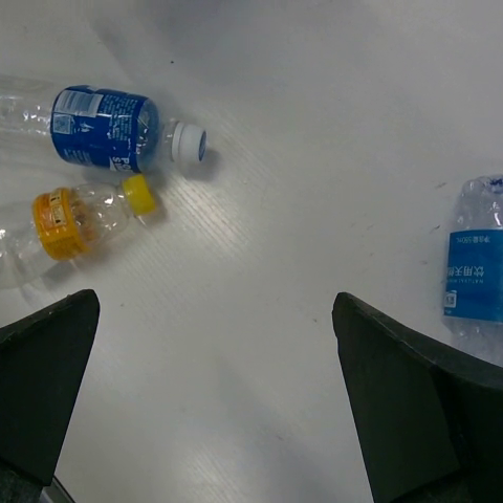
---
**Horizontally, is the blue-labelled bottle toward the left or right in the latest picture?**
Right

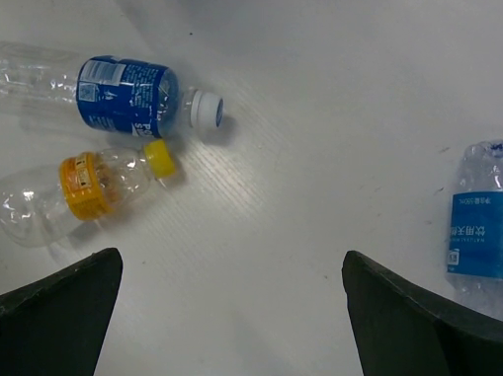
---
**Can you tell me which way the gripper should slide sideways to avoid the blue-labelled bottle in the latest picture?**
Left

